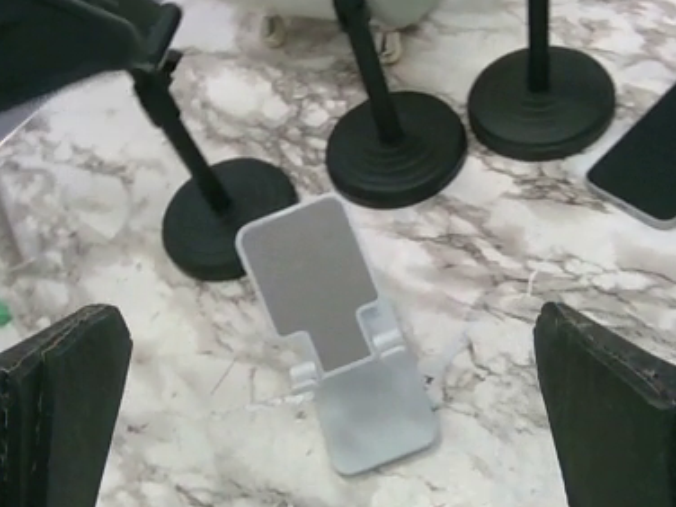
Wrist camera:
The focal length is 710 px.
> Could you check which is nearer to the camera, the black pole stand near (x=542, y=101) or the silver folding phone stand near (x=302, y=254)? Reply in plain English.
It's the silver folding phone stand.
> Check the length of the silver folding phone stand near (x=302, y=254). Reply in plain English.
It's 16.1 centimeters long.
